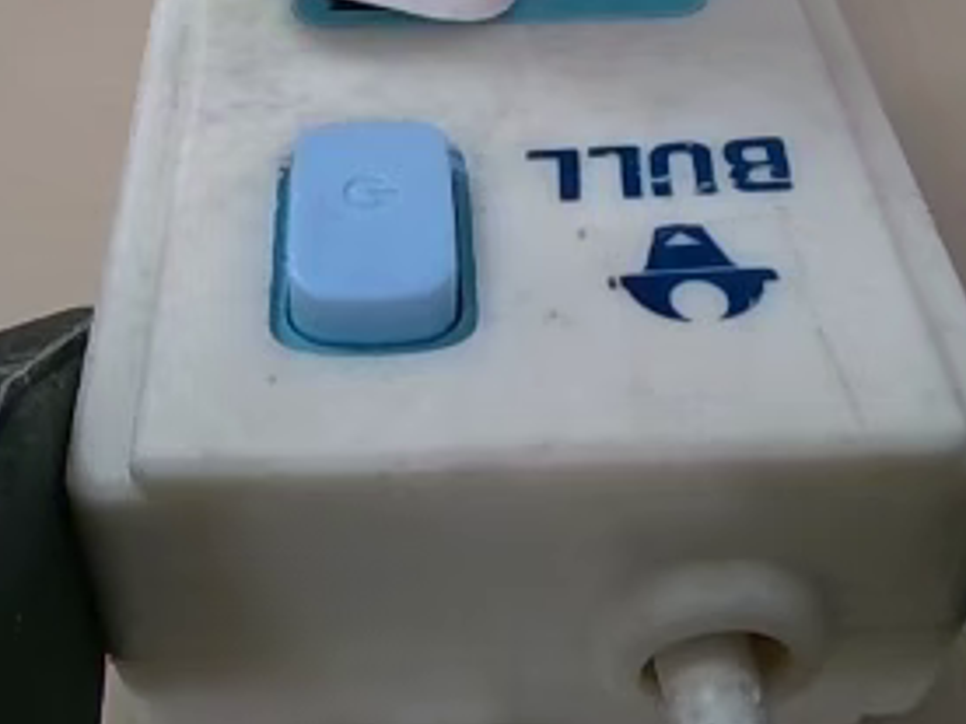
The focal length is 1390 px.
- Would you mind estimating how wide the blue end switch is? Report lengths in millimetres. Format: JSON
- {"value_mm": 12}
